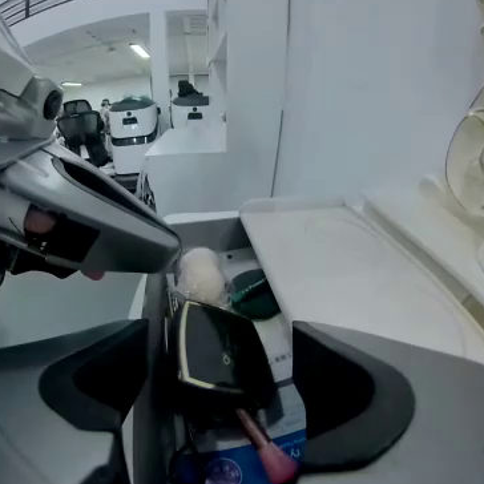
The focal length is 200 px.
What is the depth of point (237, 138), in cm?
76.2
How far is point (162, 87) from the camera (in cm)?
243.1
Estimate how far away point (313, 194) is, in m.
0.621
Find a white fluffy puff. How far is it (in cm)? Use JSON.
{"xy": [200, 273], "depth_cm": 17.7}
